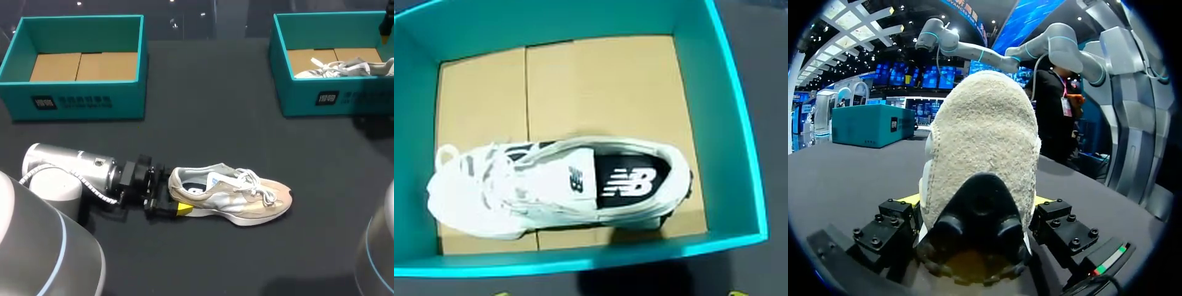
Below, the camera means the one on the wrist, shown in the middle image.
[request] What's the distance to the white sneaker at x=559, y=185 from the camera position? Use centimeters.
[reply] ~25.8cm.
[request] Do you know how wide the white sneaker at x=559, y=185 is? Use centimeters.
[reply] ~8.0cm.
